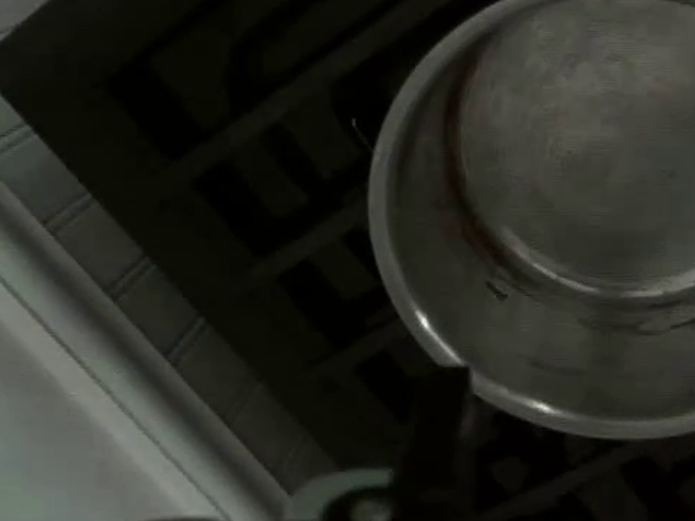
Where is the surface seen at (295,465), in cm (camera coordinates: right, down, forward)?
(-2.7, 11.2, 59.7)

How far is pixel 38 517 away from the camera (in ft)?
1.690

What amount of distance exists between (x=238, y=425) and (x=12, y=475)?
11.4cm

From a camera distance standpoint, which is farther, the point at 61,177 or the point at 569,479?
the point at 61,177

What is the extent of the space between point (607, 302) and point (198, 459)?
0.258 metres

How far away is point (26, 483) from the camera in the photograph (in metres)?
0.518

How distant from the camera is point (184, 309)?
592 mm

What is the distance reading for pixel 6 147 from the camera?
21.94 inches

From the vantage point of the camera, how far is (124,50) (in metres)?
0.433

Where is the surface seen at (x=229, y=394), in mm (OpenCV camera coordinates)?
(-60, 71, 589)

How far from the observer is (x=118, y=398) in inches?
20.98

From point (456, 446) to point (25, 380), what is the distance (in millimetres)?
433

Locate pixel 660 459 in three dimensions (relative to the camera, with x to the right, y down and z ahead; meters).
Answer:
(0.149, 0.096, 0.491)

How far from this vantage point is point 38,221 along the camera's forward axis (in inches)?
21.66

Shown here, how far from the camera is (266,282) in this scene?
0.460 m

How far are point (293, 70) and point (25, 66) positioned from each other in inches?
3.94

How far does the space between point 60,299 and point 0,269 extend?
1.11 inches

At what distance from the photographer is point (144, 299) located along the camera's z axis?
1.900ft

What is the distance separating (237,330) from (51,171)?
15.4 cm
